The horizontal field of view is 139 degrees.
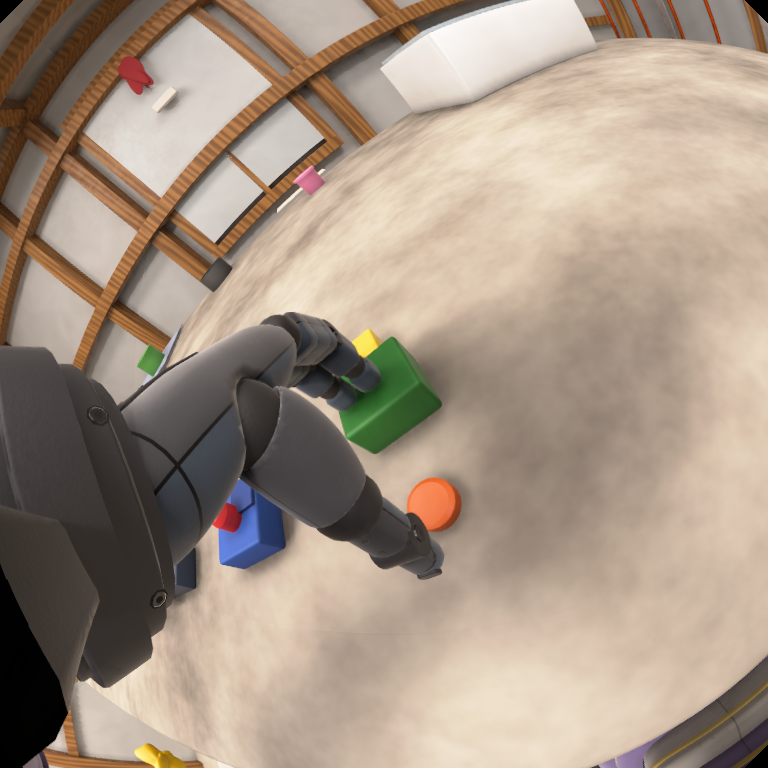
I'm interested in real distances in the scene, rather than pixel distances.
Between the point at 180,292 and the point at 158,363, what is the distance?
1.007 metres

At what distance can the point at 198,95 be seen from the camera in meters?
0.992

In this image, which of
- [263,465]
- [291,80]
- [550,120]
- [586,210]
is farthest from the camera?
[291,80]

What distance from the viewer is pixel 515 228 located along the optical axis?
0.228m

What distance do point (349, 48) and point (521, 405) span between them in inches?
79.63

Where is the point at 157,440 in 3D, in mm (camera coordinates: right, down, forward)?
(-39, 10, 44)

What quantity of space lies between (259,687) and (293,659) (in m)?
0.053

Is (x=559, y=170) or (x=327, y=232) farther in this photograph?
(x=327, y=232)

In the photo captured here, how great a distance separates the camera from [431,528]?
0.143 metres

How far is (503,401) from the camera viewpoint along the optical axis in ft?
0.538

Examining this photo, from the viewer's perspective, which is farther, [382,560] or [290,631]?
[290,631]

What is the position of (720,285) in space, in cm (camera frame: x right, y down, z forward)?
(19.2, -5.6, 10.1)

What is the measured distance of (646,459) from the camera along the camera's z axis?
0.337 ft

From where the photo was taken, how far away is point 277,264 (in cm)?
61.5

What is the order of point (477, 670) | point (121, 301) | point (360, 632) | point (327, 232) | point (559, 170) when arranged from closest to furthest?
point (477, 670) → point (360, 632) → point (559, 170) → point (327, 232) → point (121, 301)

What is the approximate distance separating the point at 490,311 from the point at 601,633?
194 mm

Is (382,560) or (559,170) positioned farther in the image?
(559,170)

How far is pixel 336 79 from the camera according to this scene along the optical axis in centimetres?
122.0

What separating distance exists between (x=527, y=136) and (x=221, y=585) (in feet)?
2.055

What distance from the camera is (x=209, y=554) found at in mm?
255

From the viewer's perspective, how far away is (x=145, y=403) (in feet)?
0.162

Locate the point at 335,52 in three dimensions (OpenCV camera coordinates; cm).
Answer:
(-25.9, -176.8, 101.3)

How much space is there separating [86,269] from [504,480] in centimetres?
256.4
